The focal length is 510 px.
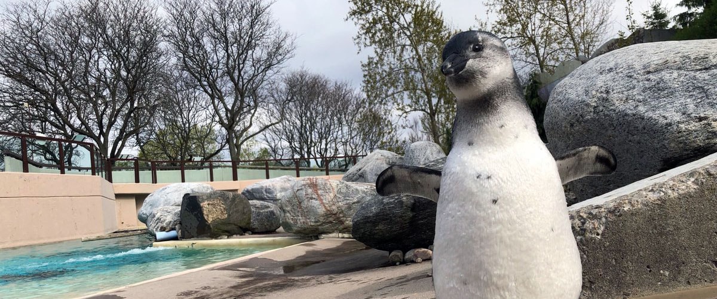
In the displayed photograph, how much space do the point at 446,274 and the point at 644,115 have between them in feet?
10.9

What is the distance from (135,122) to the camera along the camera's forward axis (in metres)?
25.5

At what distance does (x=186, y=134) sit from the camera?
32562mm

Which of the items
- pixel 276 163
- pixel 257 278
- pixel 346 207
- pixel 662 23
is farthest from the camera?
pixel 276 163

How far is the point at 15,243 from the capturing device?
1354cm

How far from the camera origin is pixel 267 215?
495 inches

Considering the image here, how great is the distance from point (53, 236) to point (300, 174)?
13.0 m

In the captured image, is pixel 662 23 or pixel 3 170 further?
pixel 662 23

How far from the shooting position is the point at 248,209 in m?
12.1

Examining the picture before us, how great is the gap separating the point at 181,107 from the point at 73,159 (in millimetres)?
14643

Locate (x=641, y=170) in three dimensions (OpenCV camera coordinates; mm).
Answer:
(2424, 177, 4340)

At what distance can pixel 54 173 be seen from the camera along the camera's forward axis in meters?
15.4

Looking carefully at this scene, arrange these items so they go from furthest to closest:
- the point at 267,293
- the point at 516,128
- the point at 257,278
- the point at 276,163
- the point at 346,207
the point at 276,163, the point at 346,207, the point at 257,278, the point at 267,293, the point at 516,128

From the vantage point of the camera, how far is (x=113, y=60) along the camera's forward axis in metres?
23.8

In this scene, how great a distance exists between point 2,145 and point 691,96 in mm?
15945

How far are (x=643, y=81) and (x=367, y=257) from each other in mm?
4086

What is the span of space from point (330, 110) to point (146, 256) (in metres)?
25.7

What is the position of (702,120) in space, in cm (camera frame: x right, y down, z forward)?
(266, -22, 392)

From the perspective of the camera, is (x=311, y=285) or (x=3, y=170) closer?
(x=311, y=285)

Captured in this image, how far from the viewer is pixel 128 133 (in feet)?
82.9

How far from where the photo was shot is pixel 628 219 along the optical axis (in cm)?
282

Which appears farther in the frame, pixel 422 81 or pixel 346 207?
pixel 422 81

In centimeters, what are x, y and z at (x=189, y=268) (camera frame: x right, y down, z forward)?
(-264, 186, 790)
